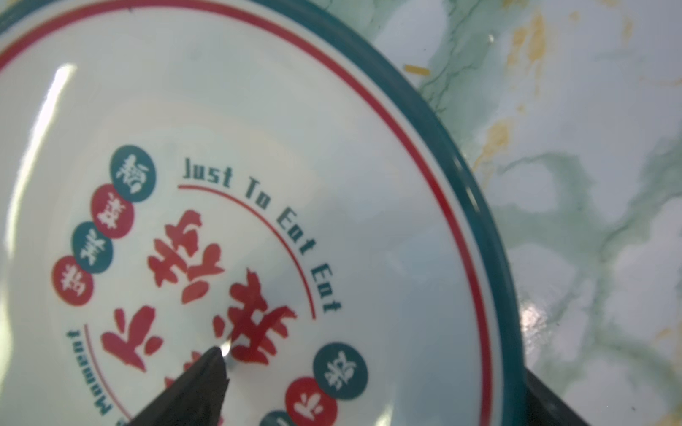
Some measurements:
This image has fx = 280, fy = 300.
Looking through the camera, the spot at <260, 311> is about 10 cm away.
The distance from the camera to the spot at <628, 108> is 9 cm.
The depth at the spot at <458, 68> is 10 cm.
The spot at <437, 56> lies at a distance from the spot at <260, 311> of about 10 cm.
The depth of the spot at <137, 304> is 11 cm.
In camera coordinates, the spot at <294, 187> has a depth of 9 cm.
In this image, the depth of the spot at <640, 133> is roughly 9 cm.
